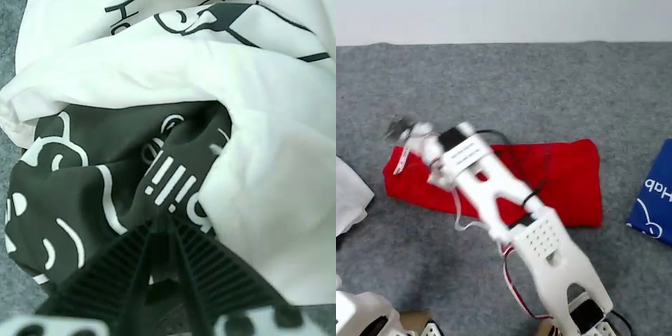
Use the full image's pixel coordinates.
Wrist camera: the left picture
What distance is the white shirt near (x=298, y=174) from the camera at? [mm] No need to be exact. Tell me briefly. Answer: The depth is 123 millimetres.
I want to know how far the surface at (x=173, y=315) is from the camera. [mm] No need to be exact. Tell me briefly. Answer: The camera is 179 millimetres from the surface at (x=173, y=315).
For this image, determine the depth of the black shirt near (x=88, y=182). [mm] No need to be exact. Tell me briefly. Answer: I'd estimate 120 millimetres.
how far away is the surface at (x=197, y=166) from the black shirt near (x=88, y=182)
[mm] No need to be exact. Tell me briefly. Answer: Around 41 millimetres, point to point.
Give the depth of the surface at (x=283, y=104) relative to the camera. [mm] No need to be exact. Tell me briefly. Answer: Around 121 millimetres.
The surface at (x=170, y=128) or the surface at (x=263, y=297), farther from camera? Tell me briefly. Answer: That's the surface at (x=170, y=128).
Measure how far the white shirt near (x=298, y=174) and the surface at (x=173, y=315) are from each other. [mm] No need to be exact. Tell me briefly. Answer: Straight line: 110 millimetres.
